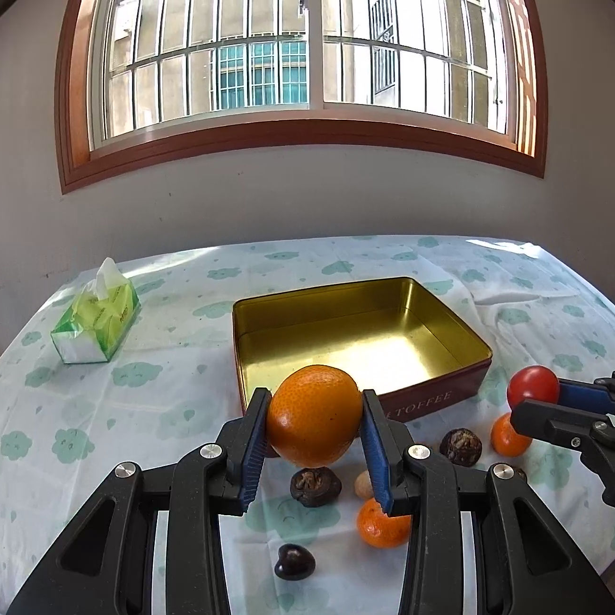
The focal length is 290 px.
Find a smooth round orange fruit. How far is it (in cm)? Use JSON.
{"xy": [313, 419], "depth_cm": 9.4}
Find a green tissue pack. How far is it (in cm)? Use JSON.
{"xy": [92, 327], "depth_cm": 28.7}
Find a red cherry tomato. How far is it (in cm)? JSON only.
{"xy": [537, 383], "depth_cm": 11.1}
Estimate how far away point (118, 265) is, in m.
0.566
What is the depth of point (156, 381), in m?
0.285
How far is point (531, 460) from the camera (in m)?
0.188
